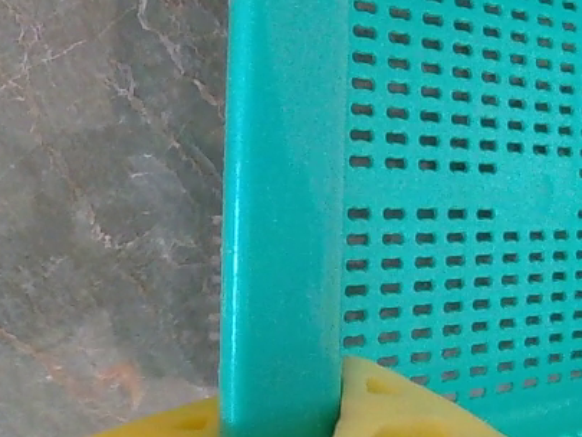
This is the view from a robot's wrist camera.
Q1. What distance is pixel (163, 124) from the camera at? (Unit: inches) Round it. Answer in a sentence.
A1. The distance between the camera and pixel (163, 124) comes out to 8 inches.

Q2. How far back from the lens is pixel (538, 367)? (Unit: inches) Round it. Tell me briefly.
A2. The z-distance from the camera to pixel (538, 367) is 8 inches.

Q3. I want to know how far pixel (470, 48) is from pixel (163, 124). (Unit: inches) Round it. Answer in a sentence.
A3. Measured in 3D, the distance from pixel (470, 48) to pixel (163, 124) is 4 inches.

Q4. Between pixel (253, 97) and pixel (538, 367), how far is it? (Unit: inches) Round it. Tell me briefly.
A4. Between pixel (538, 367) and pixel (253, 97), the distance is 7 inches.

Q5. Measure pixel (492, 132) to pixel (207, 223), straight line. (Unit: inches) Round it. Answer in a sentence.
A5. The real-world distance between pixel (492, 132) and pixel (207, 223) is approximately 4 inches.

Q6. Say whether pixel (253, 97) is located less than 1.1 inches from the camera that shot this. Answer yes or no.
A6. No

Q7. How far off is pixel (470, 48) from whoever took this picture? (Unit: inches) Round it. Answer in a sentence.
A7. Seen from the camera, pixel (470, 48) lies at a depth of 7 inches.

